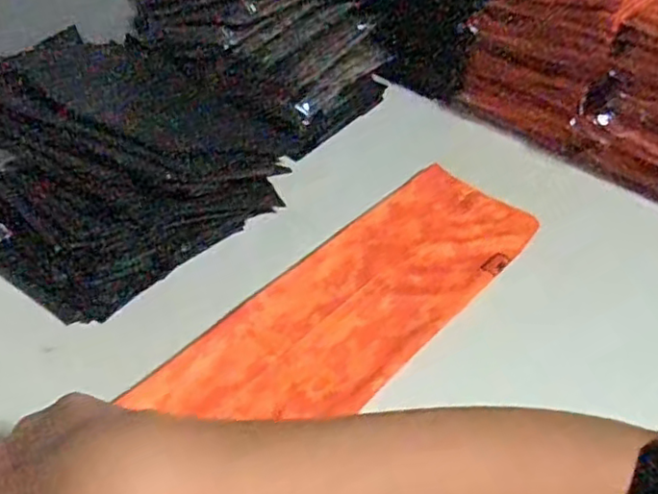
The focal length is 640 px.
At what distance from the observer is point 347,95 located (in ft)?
2.14

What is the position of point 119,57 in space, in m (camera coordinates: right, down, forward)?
(-0.199, -0.180, 0.606)

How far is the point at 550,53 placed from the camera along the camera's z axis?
0.61m

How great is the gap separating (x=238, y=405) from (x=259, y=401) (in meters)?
0.01

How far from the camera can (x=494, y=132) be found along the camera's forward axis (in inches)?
26.35

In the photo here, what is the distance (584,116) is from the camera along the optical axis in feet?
1.99

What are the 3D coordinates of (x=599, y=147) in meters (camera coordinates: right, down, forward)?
(0.249, -0.091, 0.606)

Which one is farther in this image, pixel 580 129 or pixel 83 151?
pixel 580 129

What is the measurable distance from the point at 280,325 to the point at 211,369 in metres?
0.06

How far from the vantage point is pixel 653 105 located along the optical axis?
0.56 meters

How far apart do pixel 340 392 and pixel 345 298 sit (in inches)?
3.48

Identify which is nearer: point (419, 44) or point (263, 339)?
point (263, 339)

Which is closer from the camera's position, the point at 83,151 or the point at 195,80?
the point at 83,151

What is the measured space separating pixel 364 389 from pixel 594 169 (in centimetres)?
34.4

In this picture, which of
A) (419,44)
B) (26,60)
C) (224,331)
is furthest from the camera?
(419,44)

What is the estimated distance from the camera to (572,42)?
0.59 meters

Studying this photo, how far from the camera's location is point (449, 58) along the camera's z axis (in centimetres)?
66.4

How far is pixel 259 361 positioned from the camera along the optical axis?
43.9cm

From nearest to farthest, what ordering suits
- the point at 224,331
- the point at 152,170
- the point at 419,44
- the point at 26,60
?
the point at 224,331 → the point at 152,170 → the point at 26,60 → the point at 419,44

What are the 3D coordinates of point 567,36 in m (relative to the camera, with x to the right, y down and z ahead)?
(0.213, -0.189, 0.591)

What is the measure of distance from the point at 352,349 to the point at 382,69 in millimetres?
354

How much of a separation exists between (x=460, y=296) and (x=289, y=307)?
0.433 feet

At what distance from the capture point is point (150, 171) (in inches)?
19.98
